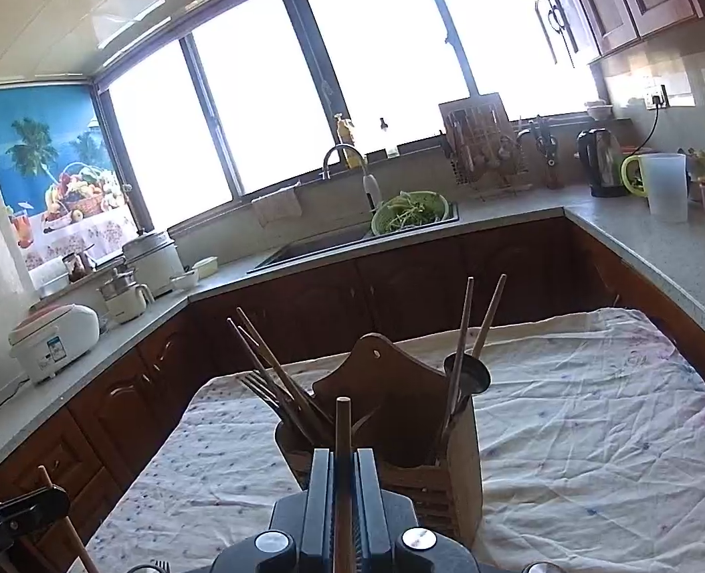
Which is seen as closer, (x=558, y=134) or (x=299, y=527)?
(x=299, y=527)

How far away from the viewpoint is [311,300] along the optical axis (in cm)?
146.8

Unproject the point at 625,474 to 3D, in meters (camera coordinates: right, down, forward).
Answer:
(0.263, 0.164, 0.297)

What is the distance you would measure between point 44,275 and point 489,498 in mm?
1921

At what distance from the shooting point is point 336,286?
56.24 inches

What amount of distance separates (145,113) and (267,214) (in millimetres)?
1118

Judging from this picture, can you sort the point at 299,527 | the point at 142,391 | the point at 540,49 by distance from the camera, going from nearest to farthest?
the point at 299,527, the point at 142,391, the point at 540,49

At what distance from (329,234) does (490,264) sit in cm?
81.2

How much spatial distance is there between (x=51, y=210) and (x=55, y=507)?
211.9 cm

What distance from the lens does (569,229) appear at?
1.151m

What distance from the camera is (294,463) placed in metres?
0.318

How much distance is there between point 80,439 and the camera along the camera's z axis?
0.951m

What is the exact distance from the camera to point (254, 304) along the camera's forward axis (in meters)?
1.524

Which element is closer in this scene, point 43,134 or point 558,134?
point 558,134

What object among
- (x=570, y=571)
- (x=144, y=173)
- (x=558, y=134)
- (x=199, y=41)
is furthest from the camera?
(x=144, y=173)

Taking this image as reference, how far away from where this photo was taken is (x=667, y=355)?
1.395 feet

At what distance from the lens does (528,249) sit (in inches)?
48.56

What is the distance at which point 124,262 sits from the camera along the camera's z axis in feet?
6.035

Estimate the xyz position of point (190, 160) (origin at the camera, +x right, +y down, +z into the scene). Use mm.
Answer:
(-917, -753, 2184)

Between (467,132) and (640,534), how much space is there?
152.1cm

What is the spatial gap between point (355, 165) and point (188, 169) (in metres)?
1.037

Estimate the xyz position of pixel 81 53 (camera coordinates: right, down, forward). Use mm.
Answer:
(-1506, -1434, 1716)
